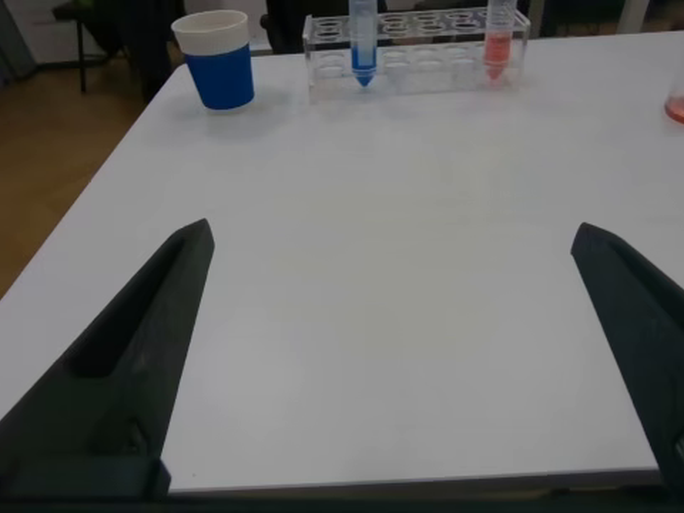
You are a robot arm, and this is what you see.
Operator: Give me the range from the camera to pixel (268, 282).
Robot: 12.3 in
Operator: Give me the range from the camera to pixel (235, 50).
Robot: 18.4 in
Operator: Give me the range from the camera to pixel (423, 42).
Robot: 22.6 in
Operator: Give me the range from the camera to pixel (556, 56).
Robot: 22.6 in
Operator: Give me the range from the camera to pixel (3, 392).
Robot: 10.4 in
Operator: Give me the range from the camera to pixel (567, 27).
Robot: 109.9 in
